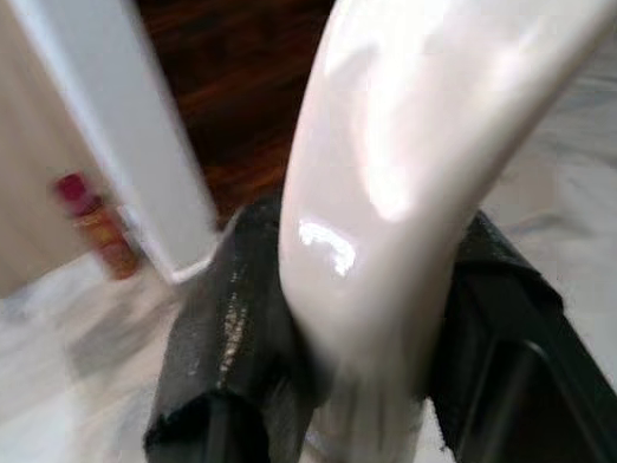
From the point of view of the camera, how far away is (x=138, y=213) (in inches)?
39.25

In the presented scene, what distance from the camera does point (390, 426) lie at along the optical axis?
0.247 feet

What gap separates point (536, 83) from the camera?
0.074 m

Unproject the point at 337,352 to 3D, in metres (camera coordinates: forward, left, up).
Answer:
(0.064, -0.004, -0.016)

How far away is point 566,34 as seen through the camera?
0.232ft

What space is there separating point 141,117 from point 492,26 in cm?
91.3

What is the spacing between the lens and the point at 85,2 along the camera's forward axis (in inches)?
31.83

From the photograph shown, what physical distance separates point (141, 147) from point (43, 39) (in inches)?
9.69

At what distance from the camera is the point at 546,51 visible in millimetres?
72

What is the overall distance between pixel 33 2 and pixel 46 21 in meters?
0.034

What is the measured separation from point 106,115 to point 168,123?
0.375 ft

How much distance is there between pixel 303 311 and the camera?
0.064 metres

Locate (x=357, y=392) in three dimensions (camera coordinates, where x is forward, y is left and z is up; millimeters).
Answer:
(68, -7, -22)

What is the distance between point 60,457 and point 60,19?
814mm

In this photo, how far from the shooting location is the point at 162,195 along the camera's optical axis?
3.247ft

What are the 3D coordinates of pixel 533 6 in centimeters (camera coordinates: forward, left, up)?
(7.2, -3.4, 3.4)

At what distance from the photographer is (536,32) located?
72 millimetres
